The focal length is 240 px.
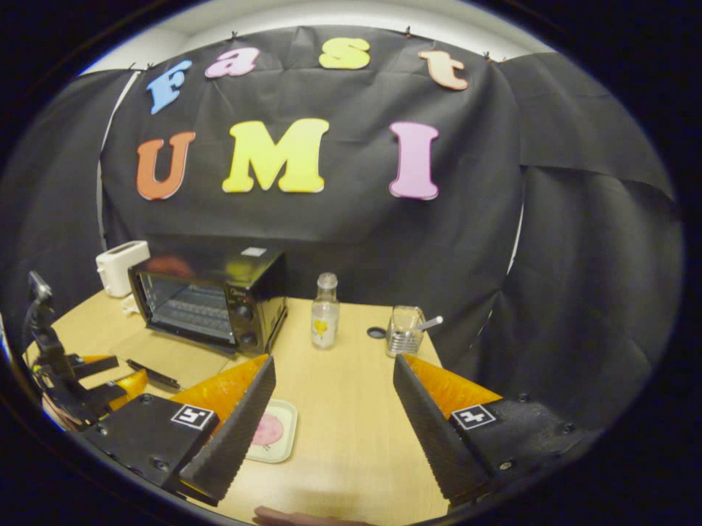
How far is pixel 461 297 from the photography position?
916mm

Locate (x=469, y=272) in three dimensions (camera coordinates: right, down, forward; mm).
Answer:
(489, 40, 883)

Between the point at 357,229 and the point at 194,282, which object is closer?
the point at 194,282

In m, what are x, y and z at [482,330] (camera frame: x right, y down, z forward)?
(0.672, 0.379, 1.011)

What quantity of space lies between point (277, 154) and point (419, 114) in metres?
0.538

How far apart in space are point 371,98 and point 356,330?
0.884 metres

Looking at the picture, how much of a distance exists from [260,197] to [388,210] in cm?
43.6

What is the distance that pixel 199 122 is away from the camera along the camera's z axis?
0.575 m

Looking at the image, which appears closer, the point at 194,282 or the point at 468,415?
the point at 468,415

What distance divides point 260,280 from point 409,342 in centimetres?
37.8

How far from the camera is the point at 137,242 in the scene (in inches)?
23.92

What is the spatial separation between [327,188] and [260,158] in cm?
25.9

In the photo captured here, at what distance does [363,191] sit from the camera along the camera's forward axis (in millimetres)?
753

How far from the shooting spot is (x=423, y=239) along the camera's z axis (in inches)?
32.31

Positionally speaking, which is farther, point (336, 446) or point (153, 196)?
point (153, 196)

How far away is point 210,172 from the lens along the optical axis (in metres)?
0.645

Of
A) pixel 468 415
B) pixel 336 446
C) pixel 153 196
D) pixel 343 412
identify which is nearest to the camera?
pixel 468 415

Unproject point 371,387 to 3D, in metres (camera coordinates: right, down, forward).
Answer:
(0.050, 0.301, 0.436)

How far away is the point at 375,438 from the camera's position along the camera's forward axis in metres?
0.300

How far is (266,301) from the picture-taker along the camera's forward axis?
18.31 inches

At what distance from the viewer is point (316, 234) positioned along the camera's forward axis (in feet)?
2.571

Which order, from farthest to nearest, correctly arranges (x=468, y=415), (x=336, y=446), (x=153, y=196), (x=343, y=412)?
(x=153, y=196) > (x=343, y=412) > (x=336, y=446) > (x=468, y=415)

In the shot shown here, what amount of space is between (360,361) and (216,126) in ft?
3.184
